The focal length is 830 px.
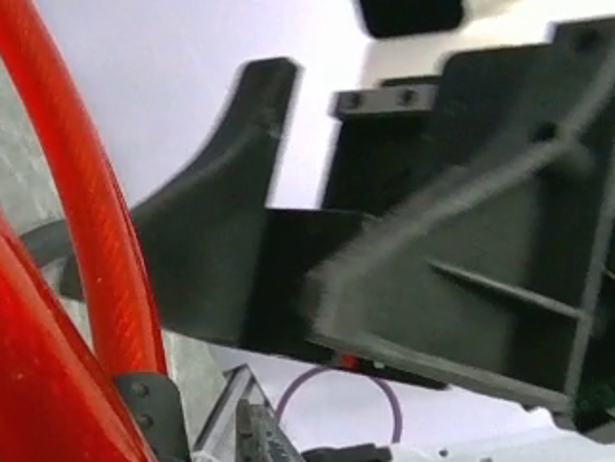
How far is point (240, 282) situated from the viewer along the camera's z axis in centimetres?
27.0

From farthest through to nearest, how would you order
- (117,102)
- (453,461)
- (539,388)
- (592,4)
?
(117,102), (592,4), (453,461), (539,388)

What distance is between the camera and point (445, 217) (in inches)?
7.34

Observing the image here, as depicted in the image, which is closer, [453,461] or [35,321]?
[35,321]

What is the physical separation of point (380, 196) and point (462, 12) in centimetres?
6.4

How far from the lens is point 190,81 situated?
2.546 ft

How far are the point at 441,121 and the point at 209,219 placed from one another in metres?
0.074

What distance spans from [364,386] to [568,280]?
630 millimetres

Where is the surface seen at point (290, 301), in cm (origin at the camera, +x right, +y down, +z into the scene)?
(-0.6, 2.3, 26.9)

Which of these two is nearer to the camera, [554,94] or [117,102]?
[554,94]

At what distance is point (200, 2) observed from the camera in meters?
0.760

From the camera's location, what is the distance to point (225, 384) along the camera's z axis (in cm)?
77.7

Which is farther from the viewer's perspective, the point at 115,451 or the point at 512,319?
the point at 512,319

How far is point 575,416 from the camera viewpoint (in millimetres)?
348

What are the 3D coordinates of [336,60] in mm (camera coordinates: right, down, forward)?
(22, -148, 755)

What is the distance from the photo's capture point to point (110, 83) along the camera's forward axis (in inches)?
30.93

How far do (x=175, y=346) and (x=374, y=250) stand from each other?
0.563 m

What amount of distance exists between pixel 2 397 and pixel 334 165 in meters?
0.235

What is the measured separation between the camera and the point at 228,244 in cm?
26.5

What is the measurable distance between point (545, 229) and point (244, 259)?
0.098m

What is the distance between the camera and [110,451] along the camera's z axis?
7.5cm

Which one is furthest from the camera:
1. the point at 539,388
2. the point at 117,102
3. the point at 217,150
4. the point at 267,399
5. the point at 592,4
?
the point at 267,399

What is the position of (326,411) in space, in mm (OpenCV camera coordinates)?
(18, 183, 836)
